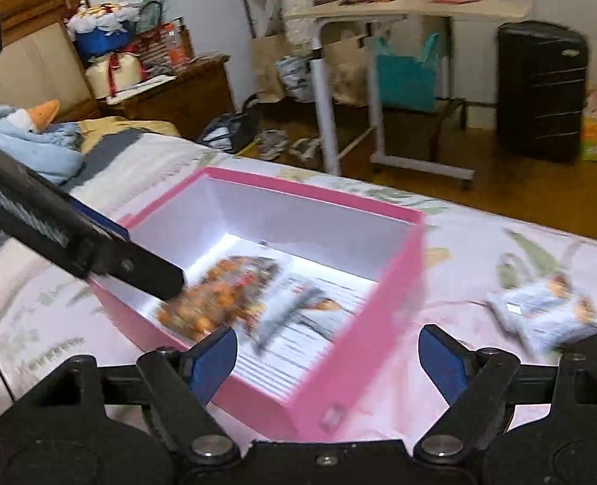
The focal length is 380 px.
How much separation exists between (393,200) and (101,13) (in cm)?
116.0

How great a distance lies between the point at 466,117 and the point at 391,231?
4.853 ft

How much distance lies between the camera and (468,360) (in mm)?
94

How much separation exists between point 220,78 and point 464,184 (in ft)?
3.083

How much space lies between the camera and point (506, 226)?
17.87 inches

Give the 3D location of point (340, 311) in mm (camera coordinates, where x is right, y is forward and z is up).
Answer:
(40, 371, -66)

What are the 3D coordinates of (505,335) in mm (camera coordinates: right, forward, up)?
(192, 320, -87)

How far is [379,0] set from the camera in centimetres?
88.6

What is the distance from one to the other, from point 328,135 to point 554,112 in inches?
34.58

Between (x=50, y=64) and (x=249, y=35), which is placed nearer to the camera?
(x=50, y=64)

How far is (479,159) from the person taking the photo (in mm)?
1379

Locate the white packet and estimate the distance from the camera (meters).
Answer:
(535, 306), 0.307 meters

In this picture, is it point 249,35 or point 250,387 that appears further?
point 249,35

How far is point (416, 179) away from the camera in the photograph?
1.339 metres

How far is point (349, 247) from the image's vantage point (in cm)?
40.2

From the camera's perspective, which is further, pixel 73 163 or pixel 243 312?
pixel 73 163

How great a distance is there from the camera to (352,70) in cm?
142.4

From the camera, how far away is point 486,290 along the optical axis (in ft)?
1.202
